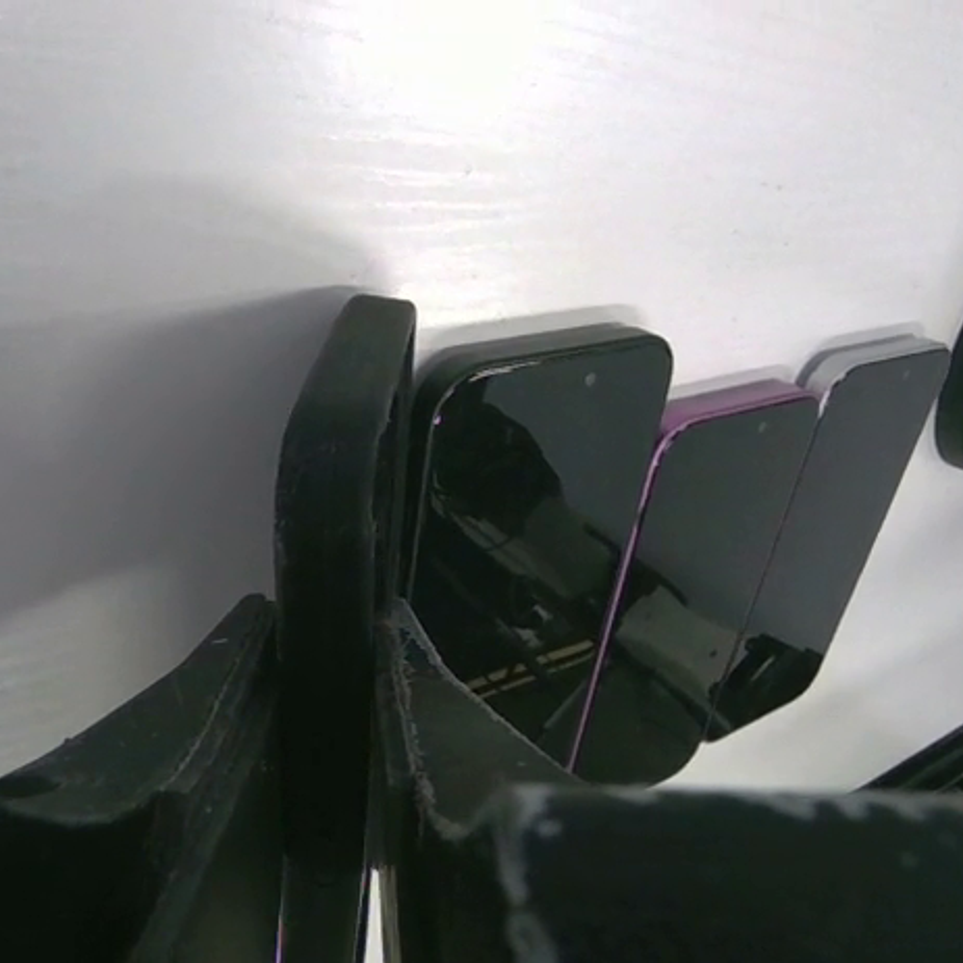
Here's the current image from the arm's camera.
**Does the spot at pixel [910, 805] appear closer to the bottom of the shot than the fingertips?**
yes

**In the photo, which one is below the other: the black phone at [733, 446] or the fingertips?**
the fingertips

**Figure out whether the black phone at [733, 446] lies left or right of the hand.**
right

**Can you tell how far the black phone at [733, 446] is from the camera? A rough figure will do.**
23 centimeters

